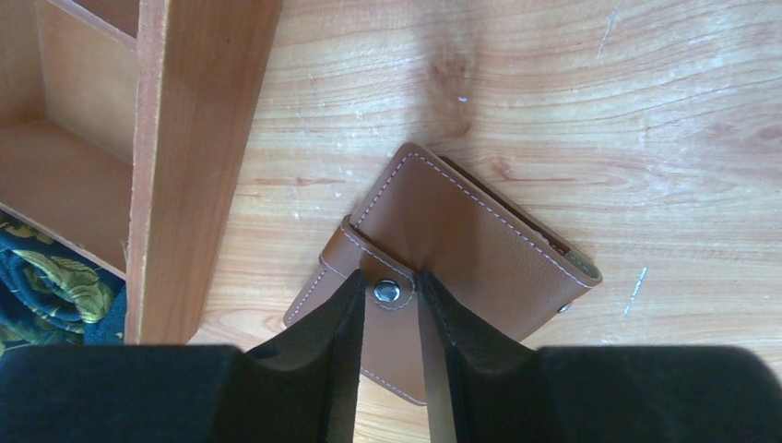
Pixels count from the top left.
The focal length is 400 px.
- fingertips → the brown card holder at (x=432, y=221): 2.7 centimetres
